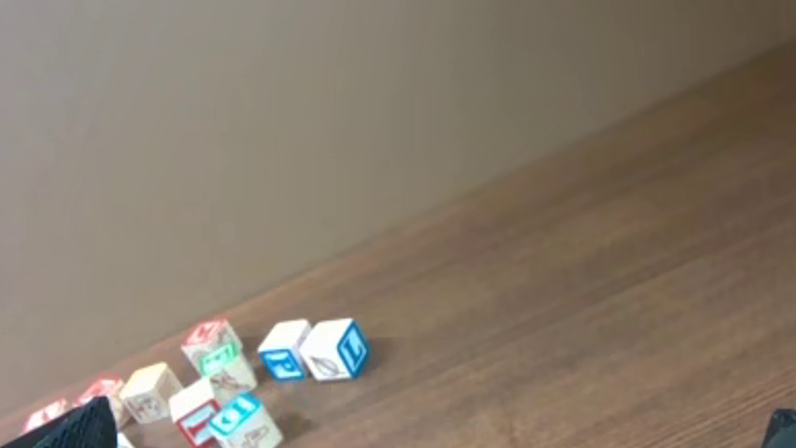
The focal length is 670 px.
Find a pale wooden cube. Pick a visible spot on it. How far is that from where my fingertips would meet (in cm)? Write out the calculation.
Where the fingertips would meet: pixel (436, 440), depth ≈ 9.5 cm
Pale wooden cube: pixel (153, 383), depth ≈ 50.1 cm
Forward = object depth − fingertip depth = 50.1 − 9.5 = 40.6 cm
Right of the fingertips ≈ -21.5 cm
Down from the fingertips ≈ 10.7 cm
Distance = √(forward² + right² + down²) = √(40.6² + (-21.5)² + 10.7²) = 47.2 cm
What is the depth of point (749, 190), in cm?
47.4
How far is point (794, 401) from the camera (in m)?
0.307
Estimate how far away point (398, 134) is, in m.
0.623
